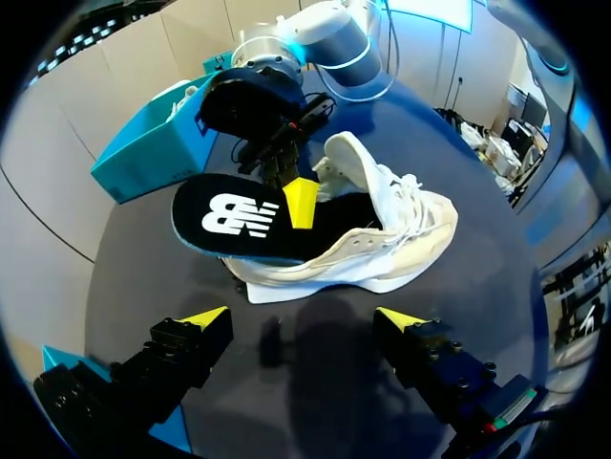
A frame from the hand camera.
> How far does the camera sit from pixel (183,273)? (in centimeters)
roughly 25.9cm
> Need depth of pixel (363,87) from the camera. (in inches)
roughly 20.8in
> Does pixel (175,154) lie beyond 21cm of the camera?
yep
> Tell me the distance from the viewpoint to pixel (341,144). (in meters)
roughly 0.139m
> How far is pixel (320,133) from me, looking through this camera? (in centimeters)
roughly 38.9cm
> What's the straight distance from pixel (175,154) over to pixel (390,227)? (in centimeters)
roughly 38.1cm
